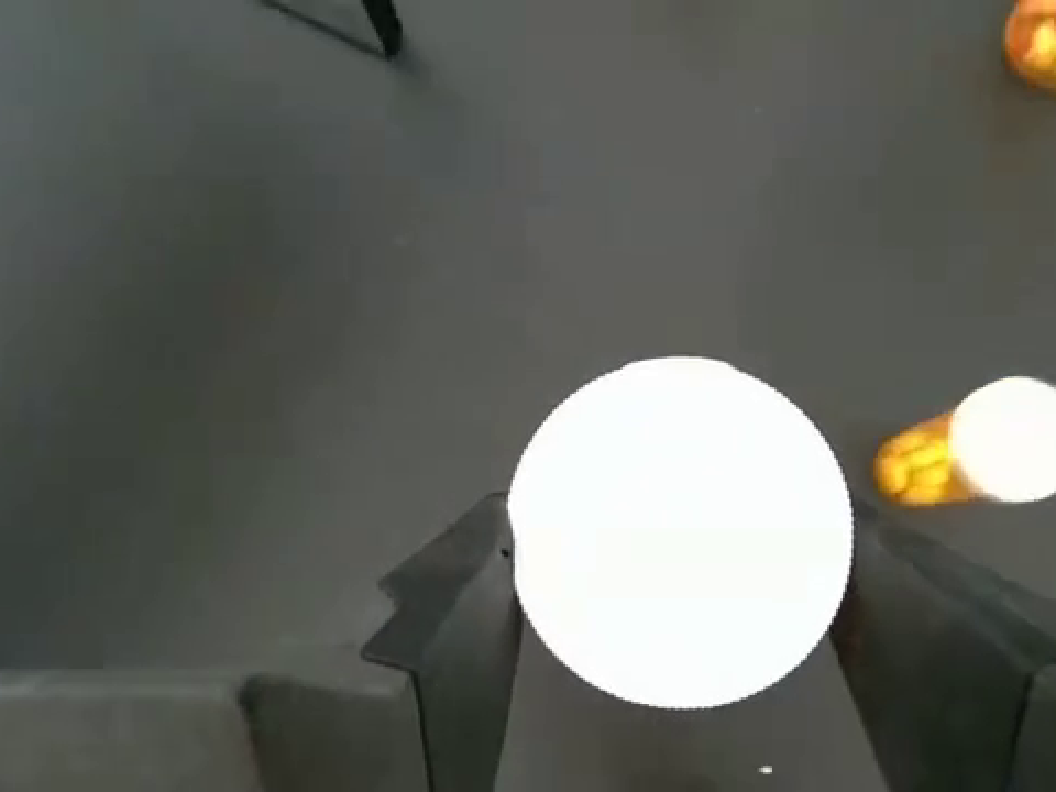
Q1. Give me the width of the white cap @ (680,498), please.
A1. Around 4.3 centimetres.

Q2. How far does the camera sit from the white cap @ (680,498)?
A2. Around 9.3 centimetres.

